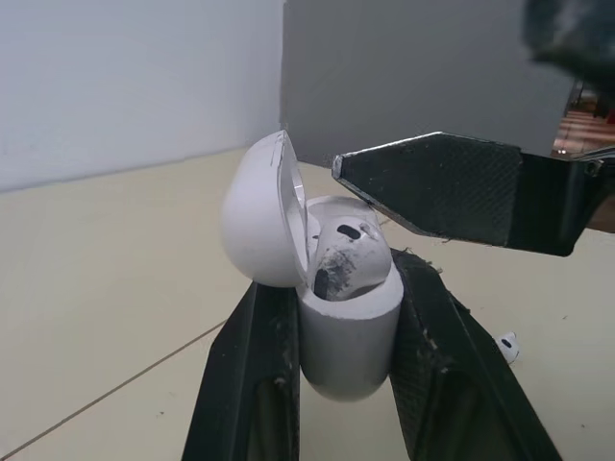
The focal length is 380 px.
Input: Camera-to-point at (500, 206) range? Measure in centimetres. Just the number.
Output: 9.0
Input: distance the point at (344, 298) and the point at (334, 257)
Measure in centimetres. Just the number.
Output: 0.7
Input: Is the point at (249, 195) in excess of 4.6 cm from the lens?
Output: Yes.
